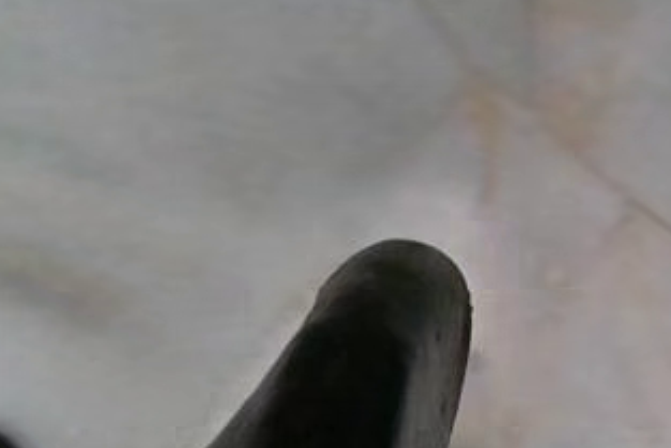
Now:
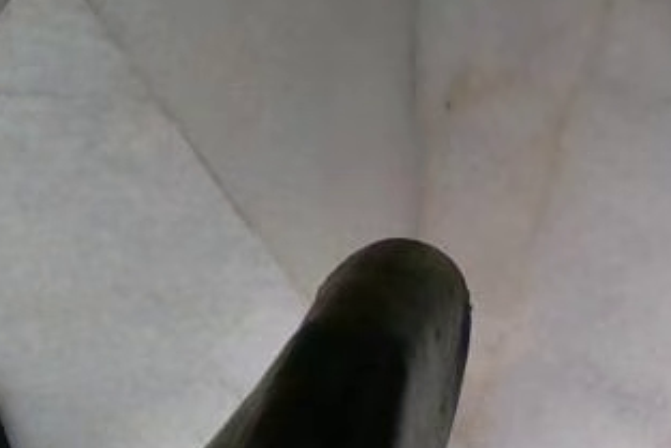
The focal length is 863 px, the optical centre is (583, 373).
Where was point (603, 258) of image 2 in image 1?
out of view
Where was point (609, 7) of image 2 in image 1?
out of view
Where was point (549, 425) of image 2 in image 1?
[663, 142]
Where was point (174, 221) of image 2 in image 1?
out of view
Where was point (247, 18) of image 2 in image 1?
out of view
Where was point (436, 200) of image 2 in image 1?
out of view
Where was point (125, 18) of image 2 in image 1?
out of view
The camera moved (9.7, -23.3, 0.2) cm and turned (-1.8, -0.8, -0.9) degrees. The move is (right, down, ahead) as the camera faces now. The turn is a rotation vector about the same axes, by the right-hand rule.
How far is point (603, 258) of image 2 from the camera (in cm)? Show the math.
Match in image 1: out of view, so can't triangulate
Depth by eye ≈ 64.5 cm
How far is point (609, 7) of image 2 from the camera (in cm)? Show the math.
Match in image 1: out of view, so can't triangulate
Depth by eye ≈ 63.7 cm
